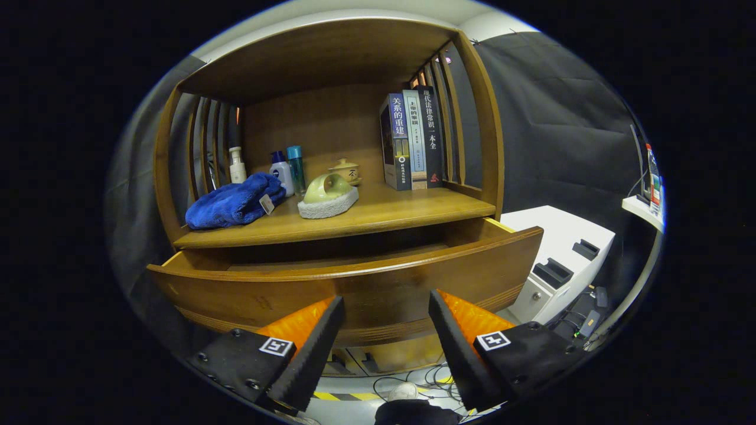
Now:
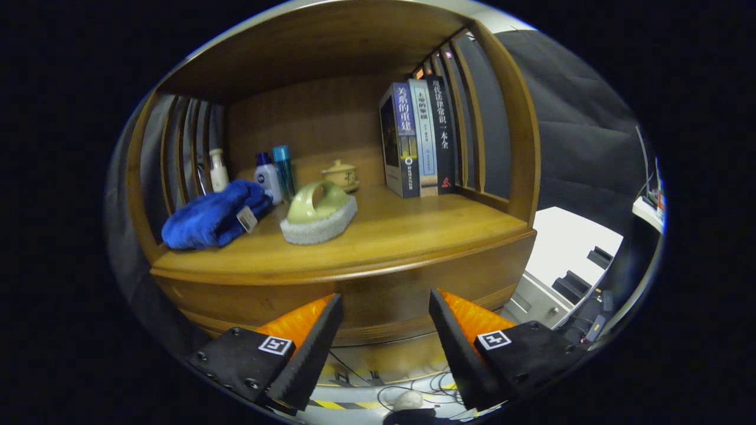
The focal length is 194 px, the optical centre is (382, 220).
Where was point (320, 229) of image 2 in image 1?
[329, 206]
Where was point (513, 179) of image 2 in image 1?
[483, 170]
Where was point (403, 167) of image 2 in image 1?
[397, 165]
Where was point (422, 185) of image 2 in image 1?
[413, 180]
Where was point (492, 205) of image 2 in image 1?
[470, 194]
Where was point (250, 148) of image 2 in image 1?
[266, 147]
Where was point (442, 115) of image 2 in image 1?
[431, 120]
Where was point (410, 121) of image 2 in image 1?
[403, 126]
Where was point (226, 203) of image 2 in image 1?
[251, 189]
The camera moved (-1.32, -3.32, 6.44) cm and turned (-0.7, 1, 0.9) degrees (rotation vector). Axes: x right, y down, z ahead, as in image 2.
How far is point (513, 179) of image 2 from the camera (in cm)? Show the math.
In image 1: (483, 170)
Lens distortion: too large to triangulate
Depth by eye ~ 19.1 cm
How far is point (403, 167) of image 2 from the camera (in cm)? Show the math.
In image 1: (397, 165)
Lens distortion: too large to triangulate
Depth by eye ~ 32.0 cm
